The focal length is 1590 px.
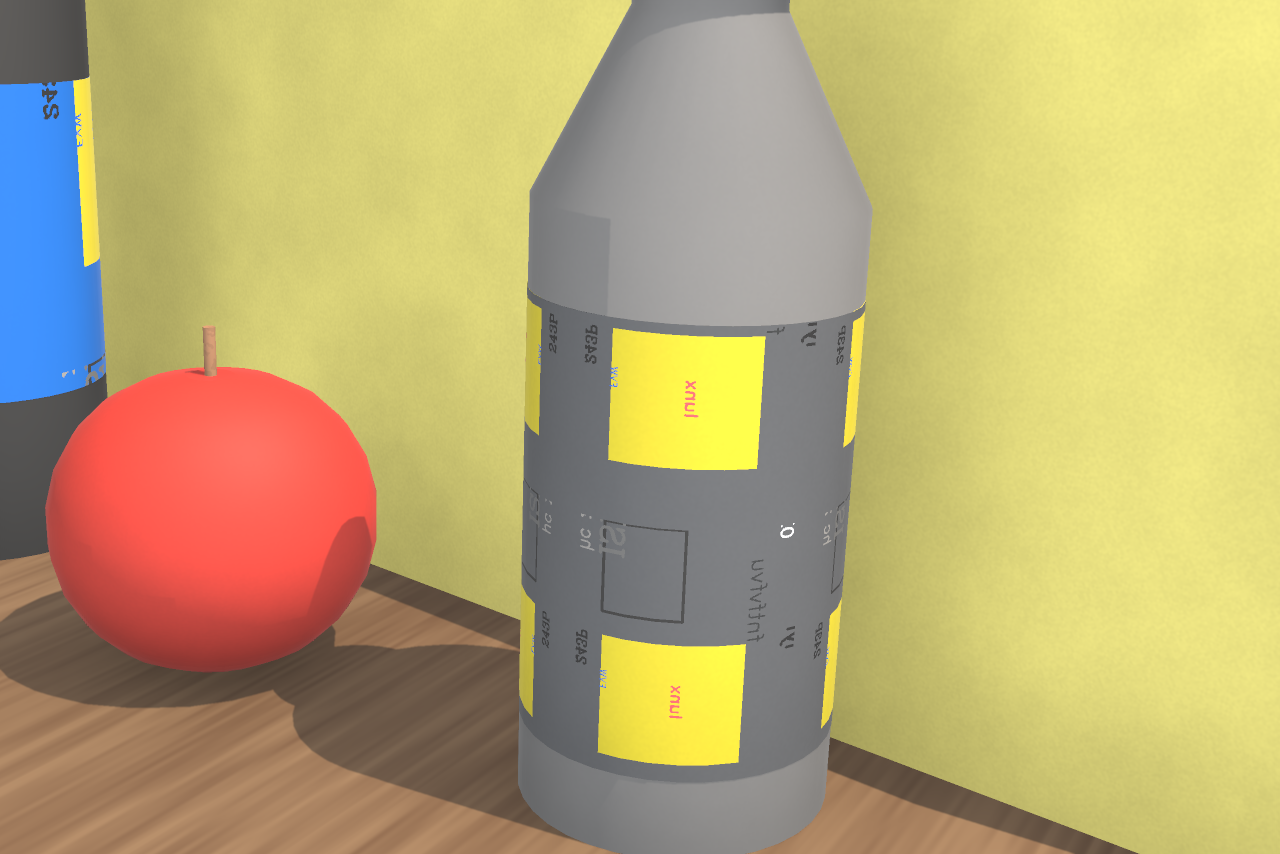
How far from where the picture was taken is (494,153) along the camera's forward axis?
346 mm

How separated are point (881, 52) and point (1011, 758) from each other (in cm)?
13.1

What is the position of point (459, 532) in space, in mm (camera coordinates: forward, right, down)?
(377, -43, 25)

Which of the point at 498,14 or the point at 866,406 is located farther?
the point at 498,14

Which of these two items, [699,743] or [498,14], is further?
[498,14]

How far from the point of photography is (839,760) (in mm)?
310

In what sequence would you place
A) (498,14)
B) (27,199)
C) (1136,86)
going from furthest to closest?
(27,199) > (498,14) > (1136,86)

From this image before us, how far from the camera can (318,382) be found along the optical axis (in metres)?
0.398

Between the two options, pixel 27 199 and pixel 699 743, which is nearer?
pixel 699 743

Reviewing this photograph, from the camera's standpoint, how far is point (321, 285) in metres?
0.390

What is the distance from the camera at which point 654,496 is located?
0.838ft

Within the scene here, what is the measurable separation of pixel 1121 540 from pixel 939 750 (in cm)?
5.9

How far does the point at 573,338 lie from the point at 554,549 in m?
0.037

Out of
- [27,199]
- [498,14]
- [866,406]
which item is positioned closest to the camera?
[866,406]

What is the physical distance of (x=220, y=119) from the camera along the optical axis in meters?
0.402

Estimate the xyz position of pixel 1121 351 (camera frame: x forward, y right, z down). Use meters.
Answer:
(0.265, 0.080, -0.013)

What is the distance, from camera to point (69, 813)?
280 mm

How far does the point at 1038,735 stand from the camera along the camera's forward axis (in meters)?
0.289

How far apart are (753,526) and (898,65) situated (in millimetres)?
87

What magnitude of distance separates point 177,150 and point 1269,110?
0.279m

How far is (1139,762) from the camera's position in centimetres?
27.8

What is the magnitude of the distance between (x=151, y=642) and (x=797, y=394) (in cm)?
14.4

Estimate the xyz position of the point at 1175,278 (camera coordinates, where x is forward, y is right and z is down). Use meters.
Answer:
(0.257, 0.087, -0.024)
